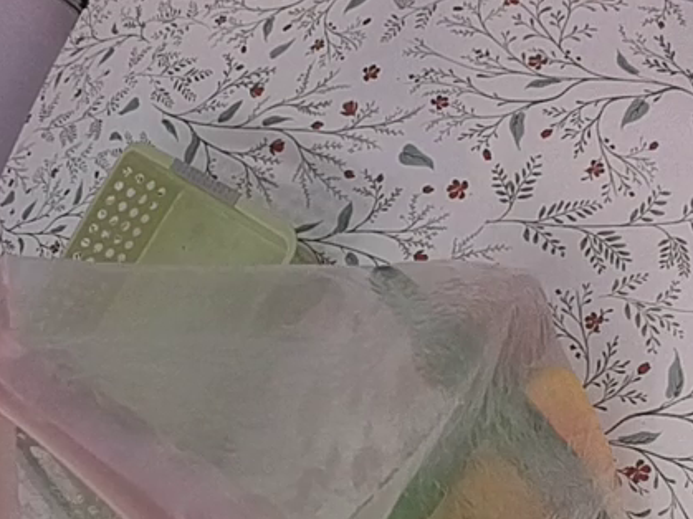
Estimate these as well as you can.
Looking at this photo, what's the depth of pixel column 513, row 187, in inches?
16 in

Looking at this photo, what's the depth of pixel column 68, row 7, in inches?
30 in

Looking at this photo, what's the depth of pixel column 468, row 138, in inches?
17 in

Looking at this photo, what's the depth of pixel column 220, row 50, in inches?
22 in

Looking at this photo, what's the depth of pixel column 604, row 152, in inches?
15 in

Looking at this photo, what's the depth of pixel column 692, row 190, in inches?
14 in

